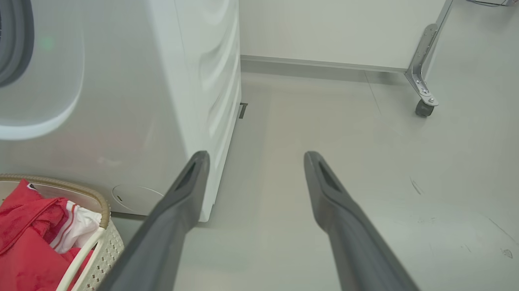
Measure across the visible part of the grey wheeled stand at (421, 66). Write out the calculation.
Real span ~ 24.3 cm
Endpoints: (421, 37), (421, 116)
Span in the image = 116 - 37 = 79 px
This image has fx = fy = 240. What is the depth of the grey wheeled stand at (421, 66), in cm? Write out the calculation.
Depth = focal length * real span / span in the image = 240 * 24.3 / 79 = 73.8 cm
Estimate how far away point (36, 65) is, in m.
0.27
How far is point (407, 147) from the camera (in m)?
0.64
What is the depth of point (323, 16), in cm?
73.4
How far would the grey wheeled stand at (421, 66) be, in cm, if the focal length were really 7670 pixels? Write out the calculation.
Depth = focal length * real span / span in the image = 7670 * 24.3 / 79 = 2359.3 cm
